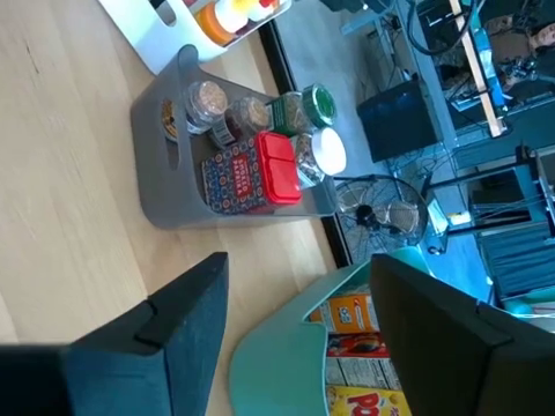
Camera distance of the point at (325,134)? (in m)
0.369m
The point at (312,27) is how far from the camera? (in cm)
259.7cm
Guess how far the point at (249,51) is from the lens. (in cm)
49.2cm
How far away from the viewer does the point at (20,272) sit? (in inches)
9.3in
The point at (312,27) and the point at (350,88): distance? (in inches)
20.6in
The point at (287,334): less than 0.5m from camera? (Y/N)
Y
